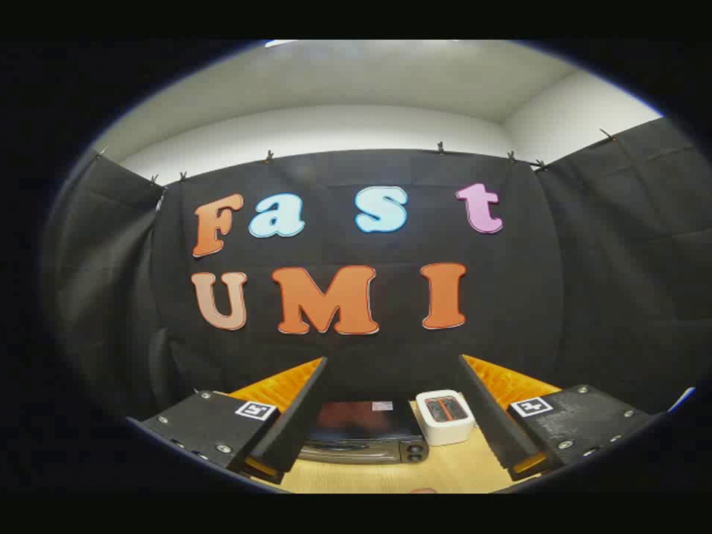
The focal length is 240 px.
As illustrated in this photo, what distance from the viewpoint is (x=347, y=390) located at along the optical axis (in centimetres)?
85.2

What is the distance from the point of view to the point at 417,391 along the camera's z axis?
0.83m

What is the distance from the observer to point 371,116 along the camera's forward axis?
165.8 cm

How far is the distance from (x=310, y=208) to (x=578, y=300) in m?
1.22

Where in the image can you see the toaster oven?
(365,434)

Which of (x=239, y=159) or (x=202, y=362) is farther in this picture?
(x=239, y=159)

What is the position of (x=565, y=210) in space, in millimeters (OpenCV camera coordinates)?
(937, -320, 774)

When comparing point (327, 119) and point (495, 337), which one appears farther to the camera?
point (327, 119)

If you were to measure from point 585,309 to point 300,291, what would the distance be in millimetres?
1194

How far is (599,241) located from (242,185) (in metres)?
1.59

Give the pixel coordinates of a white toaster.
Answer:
[444,416]

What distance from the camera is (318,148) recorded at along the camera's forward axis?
5.203 ft

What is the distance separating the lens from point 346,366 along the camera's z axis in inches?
33.90

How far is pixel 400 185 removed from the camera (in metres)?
0.91

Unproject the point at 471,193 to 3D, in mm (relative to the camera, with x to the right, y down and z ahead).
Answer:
(467, -361, 886)

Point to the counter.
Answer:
(387, 478)

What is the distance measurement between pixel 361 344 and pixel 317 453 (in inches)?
20.24

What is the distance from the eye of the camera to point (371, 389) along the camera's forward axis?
84.5 centimetres

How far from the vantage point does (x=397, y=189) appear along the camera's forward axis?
0.90m
